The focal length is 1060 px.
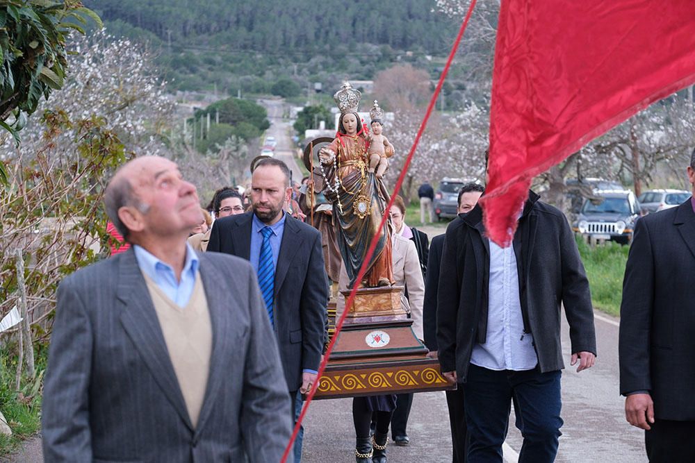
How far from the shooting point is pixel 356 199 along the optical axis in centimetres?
776

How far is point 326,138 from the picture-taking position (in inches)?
338

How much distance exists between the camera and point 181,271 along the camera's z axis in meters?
3.35

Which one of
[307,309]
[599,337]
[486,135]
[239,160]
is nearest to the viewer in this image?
[307,309]

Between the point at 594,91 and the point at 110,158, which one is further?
the point at 110,158

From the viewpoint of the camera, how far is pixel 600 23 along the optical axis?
12.6 feet

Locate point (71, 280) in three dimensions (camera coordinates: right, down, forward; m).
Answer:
(-0.83, 0.15, 3.19)

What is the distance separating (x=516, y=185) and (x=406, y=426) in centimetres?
530

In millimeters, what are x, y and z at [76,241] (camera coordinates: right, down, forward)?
(-2576, 99, 10031)

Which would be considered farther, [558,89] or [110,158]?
[110,158]

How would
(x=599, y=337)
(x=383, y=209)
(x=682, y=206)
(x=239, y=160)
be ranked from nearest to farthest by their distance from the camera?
(x=682, y=206) < (x=383, y=209) < (x=599, y=337) < (x=239, y=160)

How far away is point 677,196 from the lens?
36.0 m

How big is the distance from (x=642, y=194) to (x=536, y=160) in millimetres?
35345

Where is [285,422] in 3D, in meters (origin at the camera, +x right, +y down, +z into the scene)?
(-0.20, 0.62, 3.45)

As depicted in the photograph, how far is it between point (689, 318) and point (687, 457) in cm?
63

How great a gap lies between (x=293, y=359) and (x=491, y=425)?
1.15 metres

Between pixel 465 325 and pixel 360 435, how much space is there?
2.12 metres

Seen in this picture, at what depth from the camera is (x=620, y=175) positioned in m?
34.2

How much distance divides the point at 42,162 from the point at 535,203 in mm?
5553

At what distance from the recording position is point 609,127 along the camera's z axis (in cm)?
378

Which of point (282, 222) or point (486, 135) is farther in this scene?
point (486, 135)

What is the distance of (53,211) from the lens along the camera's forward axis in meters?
10.6

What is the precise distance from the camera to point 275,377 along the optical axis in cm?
344
